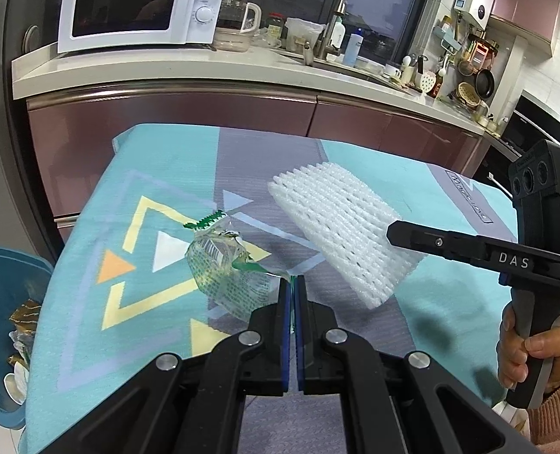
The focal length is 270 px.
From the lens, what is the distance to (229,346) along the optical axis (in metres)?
0.077

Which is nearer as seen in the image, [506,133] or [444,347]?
[444,347]

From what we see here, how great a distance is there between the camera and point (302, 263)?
0.238 meters

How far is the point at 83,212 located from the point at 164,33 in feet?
1.867

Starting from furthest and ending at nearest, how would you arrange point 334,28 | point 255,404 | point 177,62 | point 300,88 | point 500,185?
point 500,185, point 334,28, point 300,88, point 177,62, point 255,404

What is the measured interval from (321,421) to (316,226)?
0.134 meters

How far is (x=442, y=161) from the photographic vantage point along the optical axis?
1226mm

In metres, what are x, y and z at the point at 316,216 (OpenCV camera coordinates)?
(0.025, -0.007, 0.181)

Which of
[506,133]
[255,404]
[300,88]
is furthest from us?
[506,133]

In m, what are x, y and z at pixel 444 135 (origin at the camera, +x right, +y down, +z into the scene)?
(0.803, -0.445, 1.067)

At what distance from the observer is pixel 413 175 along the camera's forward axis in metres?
0.449

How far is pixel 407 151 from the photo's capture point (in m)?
0.992

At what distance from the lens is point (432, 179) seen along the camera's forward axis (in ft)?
1.535

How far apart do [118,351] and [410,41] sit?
6.833ft

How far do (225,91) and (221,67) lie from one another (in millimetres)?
58

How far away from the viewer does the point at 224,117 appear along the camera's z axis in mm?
570

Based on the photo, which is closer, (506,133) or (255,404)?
(255,404)

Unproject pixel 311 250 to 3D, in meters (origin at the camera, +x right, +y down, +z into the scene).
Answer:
(0.030, 0.023, 0.254)

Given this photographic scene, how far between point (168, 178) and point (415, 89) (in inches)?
68.23

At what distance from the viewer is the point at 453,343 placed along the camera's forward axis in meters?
0.201

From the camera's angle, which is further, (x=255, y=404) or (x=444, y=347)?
(x=444, y=347)

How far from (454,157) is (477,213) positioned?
1.097m

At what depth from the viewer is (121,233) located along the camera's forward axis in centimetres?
20.8
